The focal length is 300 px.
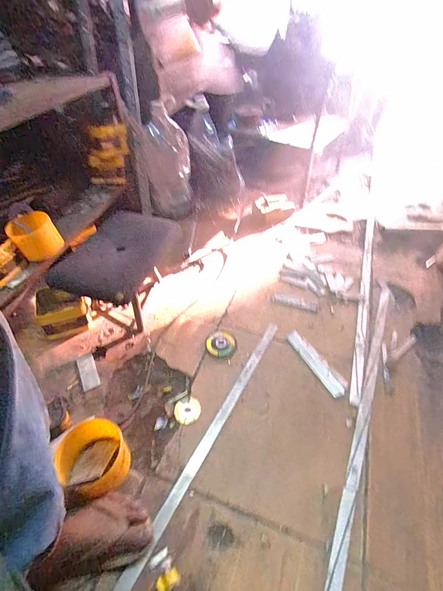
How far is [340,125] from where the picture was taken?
118.6 cm

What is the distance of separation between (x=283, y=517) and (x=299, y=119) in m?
1.340

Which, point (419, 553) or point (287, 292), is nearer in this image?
point (419, 553)

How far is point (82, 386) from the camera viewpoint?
705 mm

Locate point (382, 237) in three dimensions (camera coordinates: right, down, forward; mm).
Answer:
(569, -206, 1076)

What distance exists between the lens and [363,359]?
0.747 meters

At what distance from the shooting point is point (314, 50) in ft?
3.612

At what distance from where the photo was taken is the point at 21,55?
792 mm

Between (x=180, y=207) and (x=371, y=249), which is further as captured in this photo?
(x=180, y=207)

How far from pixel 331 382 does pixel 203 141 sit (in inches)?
37.19

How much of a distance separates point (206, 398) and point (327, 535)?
0.324 meters

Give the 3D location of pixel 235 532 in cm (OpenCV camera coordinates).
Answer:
(2.4, 40.7, 52.3)

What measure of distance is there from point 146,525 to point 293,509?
0.256 meters

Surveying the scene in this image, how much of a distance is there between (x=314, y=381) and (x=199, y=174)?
0.910 m

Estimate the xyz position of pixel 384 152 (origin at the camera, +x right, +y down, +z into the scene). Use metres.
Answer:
(0.781, -0.686, 1.457)

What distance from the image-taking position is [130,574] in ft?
1.565

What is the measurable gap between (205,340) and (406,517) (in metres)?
0.527

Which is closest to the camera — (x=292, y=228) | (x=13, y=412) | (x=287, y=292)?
(x=13, y=412)

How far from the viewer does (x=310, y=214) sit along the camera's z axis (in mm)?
1185

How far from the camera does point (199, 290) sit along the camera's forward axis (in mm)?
932

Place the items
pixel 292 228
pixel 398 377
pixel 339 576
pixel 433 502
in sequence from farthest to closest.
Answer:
pixel 292 228
pixel 398 377
pixel 433 502
pixel 339 576

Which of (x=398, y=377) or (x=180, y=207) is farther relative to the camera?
(x=180, y=207)

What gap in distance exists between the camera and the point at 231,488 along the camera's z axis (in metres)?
0.571
